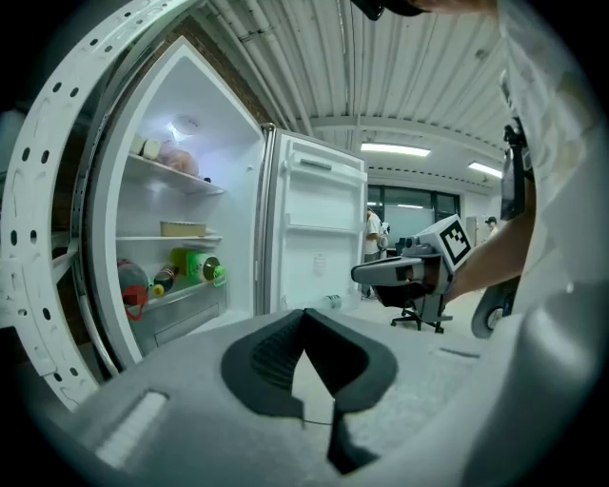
Point <412, 205> and the container at <184, 228>: which is further from the camera?
point <412, 205>

Along the viewing direction, how far away is point <233, 271>?
55.0 cm

Find the real distance, not the image one, between the container at <184, 228> and point <412, 205>.
460.3 cm

